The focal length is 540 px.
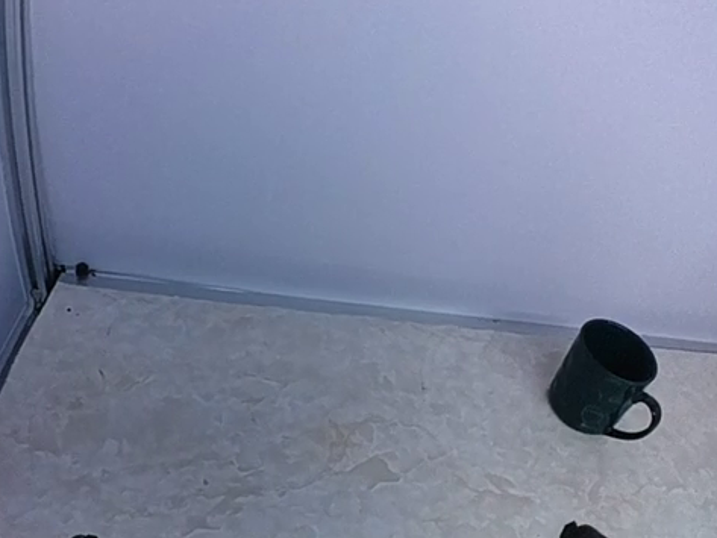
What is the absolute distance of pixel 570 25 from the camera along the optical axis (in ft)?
1.427

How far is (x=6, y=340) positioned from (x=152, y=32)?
0.340m

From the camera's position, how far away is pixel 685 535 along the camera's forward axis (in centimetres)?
40.3

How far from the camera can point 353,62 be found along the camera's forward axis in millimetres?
449

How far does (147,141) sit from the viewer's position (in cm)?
47.4

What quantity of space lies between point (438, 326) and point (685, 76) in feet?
1.264

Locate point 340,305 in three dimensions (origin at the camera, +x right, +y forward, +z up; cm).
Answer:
(-2.0, 58.7, -4.0)

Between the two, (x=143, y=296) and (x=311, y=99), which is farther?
(x=143, y=296)

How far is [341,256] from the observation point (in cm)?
56.9

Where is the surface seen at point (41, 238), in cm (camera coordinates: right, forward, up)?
(-34.2, 51.0, 3.7)

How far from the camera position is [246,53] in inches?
17.12

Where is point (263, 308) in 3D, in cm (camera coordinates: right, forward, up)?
(-9.9, 54.7, -4.0)

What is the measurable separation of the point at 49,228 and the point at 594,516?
2.036 ft

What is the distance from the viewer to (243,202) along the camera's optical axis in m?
0.522

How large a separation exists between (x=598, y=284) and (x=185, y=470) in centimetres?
51.0

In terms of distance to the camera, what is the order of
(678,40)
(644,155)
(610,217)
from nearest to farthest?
(678,40) → (644,155) → (610,217)

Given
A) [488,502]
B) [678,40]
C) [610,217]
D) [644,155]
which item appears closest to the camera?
[488,502]

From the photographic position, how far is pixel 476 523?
390 millimetres

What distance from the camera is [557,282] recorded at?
610mm

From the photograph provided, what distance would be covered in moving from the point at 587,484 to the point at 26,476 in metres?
0.482

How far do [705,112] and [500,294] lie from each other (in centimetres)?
32.2

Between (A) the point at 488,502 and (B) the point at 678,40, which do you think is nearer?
(A) the point at 488,502

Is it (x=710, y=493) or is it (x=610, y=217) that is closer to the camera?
(x=710, y=493)
